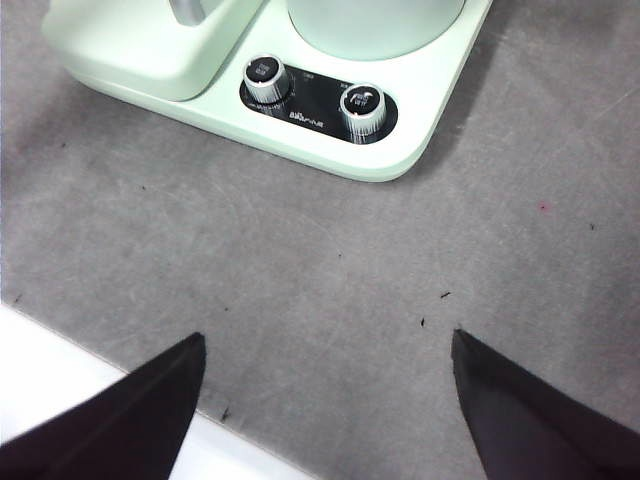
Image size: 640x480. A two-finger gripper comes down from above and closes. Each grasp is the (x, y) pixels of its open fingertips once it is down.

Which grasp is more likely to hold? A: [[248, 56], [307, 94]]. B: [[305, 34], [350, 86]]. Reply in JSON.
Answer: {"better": "A", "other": "misses"}

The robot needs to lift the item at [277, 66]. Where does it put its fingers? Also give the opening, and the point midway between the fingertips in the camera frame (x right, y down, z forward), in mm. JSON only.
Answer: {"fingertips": [[236, 96], [302, 70]], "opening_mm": 57, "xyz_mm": [-47, -126, 366]}

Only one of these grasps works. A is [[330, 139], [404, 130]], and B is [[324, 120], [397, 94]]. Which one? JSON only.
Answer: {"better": "B", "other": "slips"}

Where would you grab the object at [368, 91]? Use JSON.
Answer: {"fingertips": [[328, 118], [401, 108]]}

